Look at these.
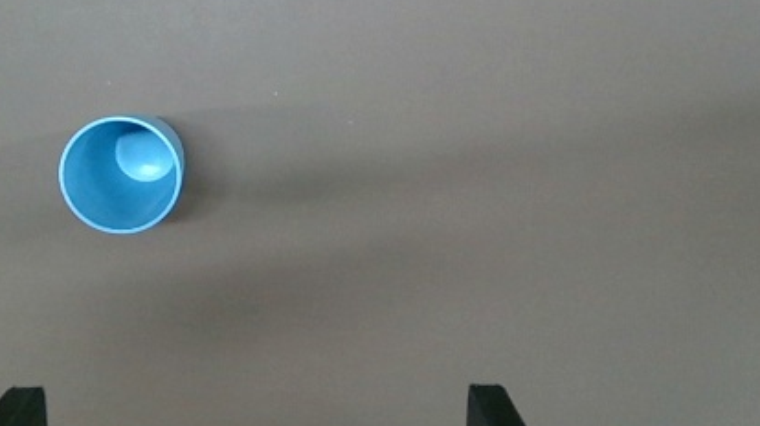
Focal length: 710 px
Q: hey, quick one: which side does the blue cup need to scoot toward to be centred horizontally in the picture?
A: Right
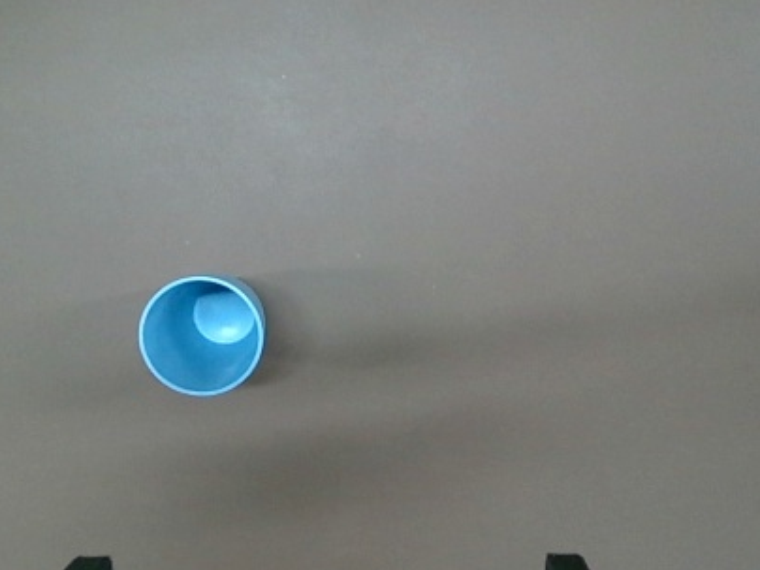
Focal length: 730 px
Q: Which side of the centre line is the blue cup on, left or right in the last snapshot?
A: Left
